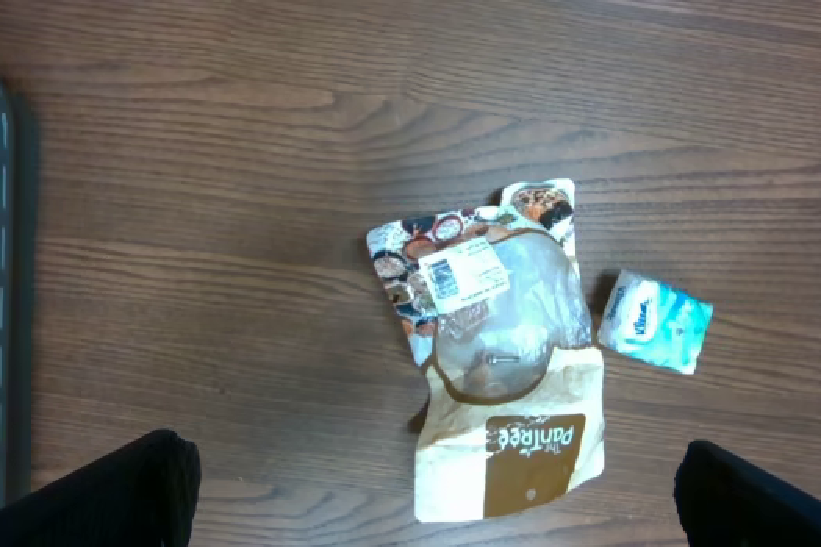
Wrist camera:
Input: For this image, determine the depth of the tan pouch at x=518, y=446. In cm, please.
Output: ~32cm
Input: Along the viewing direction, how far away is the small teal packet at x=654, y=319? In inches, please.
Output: ~13in
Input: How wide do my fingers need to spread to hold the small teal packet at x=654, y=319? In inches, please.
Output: ~3in
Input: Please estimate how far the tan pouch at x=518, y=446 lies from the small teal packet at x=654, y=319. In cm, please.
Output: ~12cm
